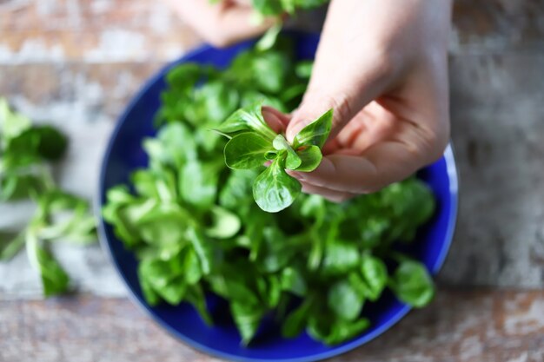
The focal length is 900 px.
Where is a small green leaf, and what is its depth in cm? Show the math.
Location: (46, 267)
Opposite edges: (27, 233), (61, 293)
Size in the image = sqrt((61 - 27)^2 + (293 - 233)^2) = 69 px
Real size: about 4.7 cm
Distance from the camera = focal length * real size / size in the image = 900 * 4.7 / 69 = 61.3 cm
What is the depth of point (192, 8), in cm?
60.0
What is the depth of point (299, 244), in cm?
55.8
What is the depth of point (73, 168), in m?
0.636
